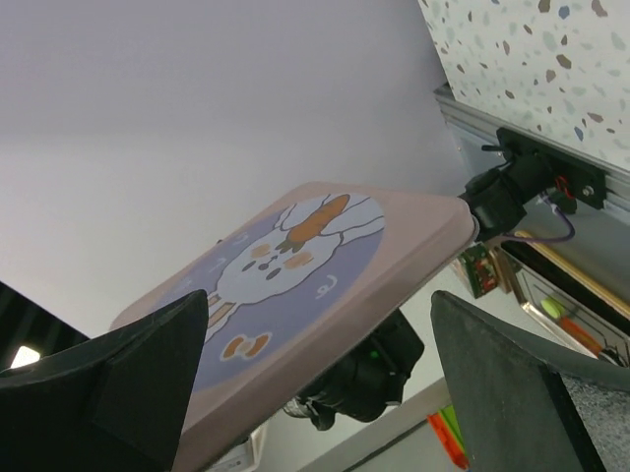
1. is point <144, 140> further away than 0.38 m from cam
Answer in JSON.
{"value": true}
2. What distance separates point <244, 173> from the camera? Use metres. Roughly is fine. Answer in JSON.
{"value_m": 0.75}
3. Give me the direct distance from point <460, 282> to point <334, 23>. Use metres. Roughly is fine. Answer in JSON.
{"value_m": 0.67}
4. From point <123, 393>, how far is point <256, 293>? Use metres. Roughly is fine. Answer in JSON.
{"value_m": 0.12}
